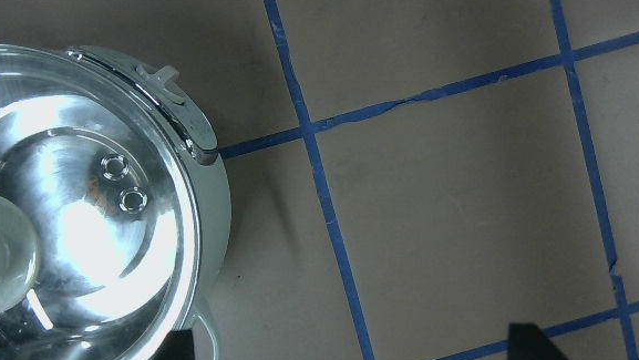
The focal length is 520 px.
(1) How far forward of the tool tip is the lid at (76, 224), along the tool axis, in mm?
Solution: Roughly 243 mm.
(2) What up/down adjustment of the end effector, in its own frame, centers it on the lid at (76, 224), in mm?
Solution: Down: 26 mm.
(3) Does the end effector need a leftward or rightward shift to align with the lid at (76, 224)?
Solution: Left.
